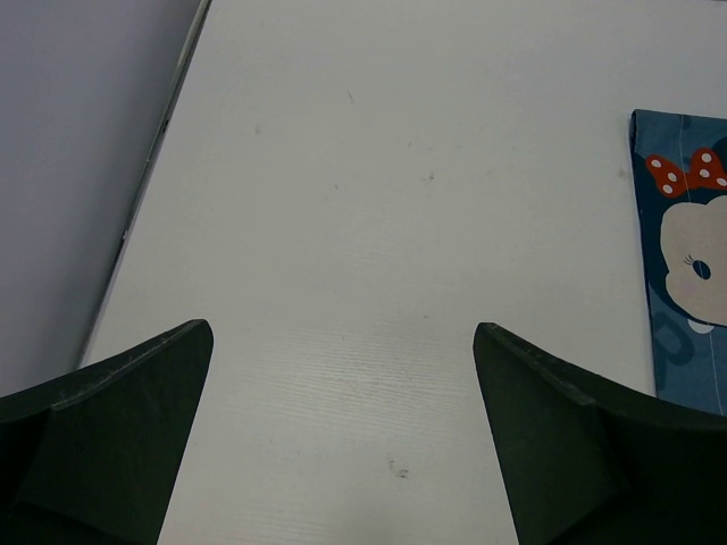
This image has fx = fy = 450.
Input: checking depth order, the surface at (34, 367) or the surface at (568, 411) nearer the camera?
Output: the surface at (568, 411)
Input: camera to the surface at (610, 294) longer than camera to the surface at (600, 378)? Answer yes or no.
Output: yes
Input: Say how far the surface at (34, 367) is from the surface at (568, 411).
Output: about 0.445 m
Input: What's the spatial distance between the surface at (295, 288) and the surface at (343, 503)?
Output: about 0.184 m
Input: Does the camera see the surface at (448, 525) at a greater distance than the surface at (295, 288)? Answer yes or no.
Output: no
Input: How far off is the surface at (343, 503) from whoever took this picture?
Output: about 0.344 m
